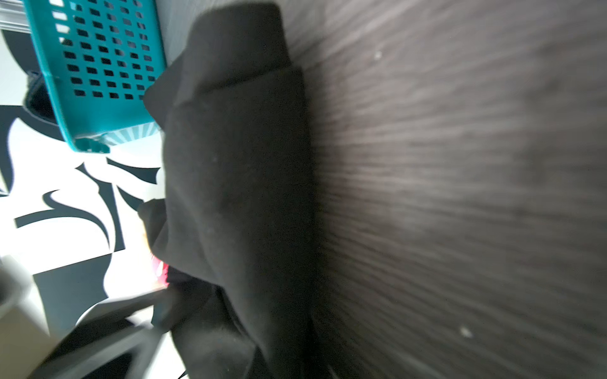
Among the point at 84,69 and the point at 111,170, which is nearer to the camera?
the point at 84,69

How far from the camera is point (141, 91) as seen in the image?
249 millimetres

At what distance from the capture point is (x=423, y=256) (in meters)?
0.049

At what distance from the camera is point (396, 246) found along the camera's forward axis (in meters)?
0.054

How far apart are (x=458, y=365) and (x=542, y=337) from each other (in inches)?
0.72

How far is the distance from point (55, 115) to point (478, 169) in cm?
32.3

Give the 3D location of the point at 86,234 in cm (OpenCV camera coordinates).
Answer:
(-48.6, 9.5, 50.4)

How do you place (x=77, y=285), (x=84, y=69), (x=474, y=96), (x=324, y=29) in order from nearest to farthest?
1. (x=474, y=96)
2. (x=324, y=29)
3. (x=84, y=69)
4. (x=77, y=285)

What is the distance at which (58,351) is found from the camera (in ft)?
0.470

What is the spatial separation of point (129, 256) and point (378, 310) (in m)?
0.681

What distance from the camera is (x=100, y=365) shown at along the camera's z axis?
0.134 meters

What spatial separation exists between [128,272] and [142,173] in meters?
0.249

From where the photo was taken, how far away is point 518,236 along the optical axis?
1.39 inches

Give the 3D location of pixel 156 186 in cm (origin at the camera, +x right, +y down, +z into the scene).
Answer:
(-36.2, -1.2, 57.2)

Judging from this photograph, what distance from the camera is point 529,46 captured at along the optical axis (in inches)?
1.22

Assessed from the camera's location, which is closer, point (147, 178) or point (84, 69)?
point (84, 69)

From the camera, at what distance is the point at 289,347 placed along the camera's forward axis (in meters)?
0.065

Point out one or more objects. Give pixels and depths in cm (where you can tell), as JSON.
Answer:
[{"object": "teal basket", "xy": [98, 65], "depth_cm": 22.0}, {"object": "black skirt", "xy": [243, 183]}]
